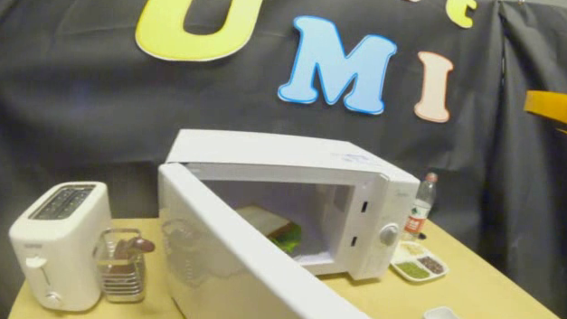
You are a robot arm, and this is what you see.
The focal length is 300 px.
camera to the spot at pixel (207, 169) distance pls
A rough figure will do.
40 cm

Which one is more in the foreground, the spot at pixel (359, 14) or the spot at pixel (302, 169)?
the spot at pixel (302, 169)

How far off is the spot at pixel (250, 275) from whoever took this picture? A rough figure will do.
18 cm

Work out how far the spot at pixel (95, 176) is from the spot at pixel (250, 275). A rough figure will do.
64 cm

